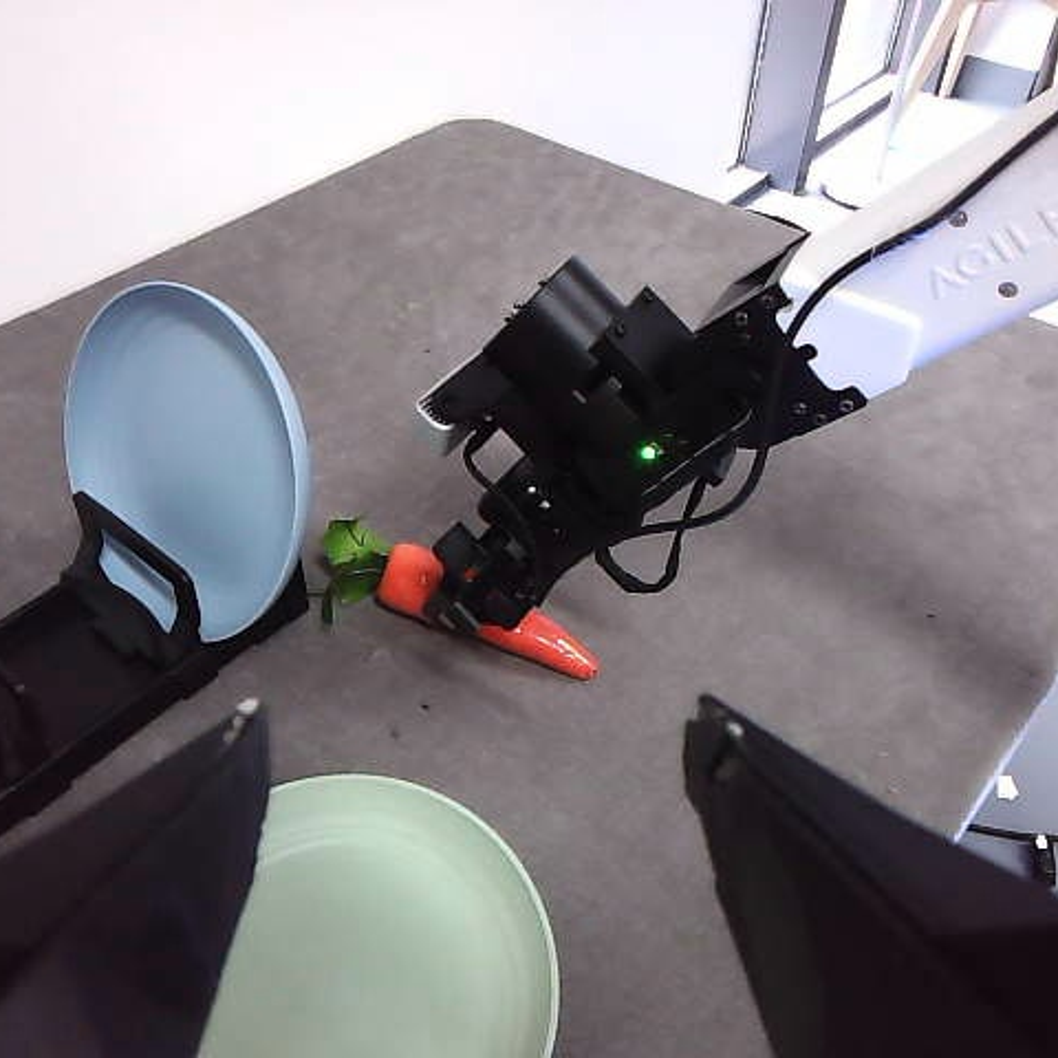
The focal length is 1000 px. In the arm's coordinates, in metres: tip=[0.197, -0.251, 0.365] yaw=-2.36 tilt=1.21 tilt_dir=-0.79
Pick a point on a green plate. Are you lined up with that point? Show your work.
Green plate: pixel (393, 935)
Where the gripper would land, going straight down: below the picture
Error right in the picture: about -0.042 m
Error up in the picture: about 0.143 m
Picture right, in the arm's axes = (cos(yaw), sin(yaw)) = (cos(-2.36), sin(-2.36)) = (-0.710, -0.704)
Picture up, in the arm's axes = (-sin(yaw), cos(yaw)) = (0.704, -0.710)
Move = error right * picture right + error up * picture up = -0.042 * (-0.710, -0.704) + 0.143 * (0.704, -0.710) = (0.130, -0.072) m
Goal = tip + move = (0.197, -0.251) + (0.130, -0.072) = (0.327, -0.323) m
Length of the move = sqrt(0.130^2 + (-0.072)^2) = 0.149 m
Lined up (within 0.02 m)? 0.149 >= 0.02, so no
